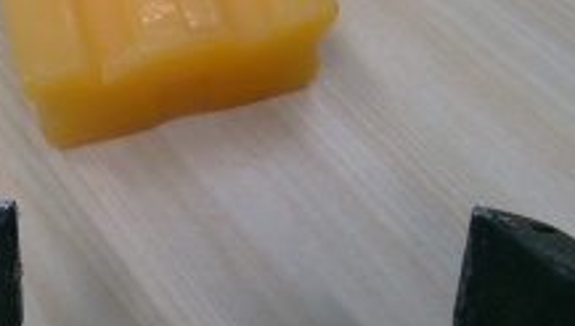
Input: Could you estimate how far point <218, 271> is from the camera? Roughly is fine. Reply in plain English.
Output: I'd estimate 133 millimeters.
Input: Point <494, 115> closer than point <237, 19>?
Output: No
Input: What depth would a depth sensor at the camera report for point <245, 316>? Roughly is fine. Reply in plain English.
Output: Looks like 130 millimeters.
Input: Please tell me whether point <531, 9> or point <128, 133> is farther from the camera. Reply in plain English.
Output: Probably point <531, 9>.
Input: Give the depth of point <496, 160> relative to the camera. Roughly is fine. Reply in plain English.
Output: It's 159 millimeters away.
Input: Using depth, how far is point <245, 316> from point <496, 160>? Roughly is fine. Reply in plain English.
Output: 77 millimeters or so.
